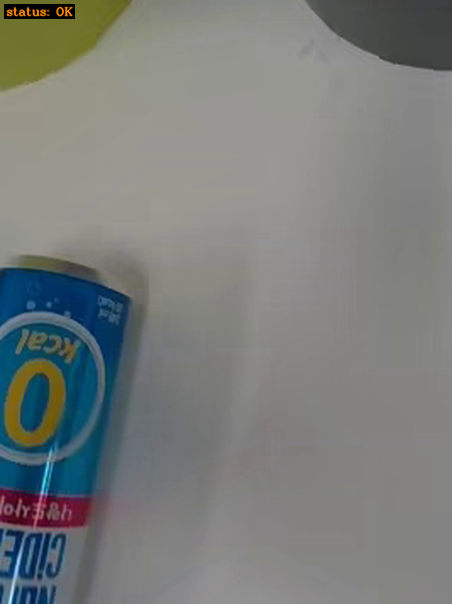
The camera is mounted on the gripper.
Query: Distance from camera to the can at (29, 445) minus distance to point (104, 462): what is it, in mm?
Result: -42mm
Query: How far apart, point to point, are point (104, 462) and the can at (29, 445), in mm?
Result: 48mm
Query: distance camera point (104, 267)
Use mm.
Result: 285mm
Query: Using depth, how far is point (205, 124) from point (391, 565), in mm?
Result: 191mm
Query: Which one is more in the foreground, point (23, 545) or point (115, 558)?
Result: point (23, 545)
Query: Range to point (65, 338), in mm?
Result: 230mm
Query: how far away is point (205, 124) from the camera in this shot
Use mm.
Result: 289mm
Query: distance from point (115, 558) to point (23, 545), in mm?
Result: 48mm
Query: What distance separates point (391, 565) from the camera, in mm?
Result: 225mm
